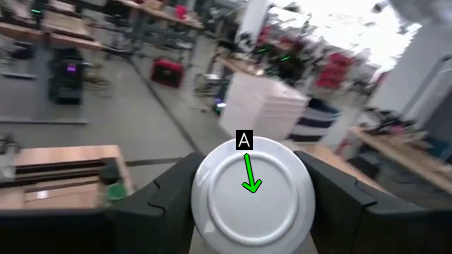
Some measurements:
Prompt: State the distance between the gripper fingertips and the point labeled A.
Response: Distance from the fingertips to the point labeled A: 30 millimeters.

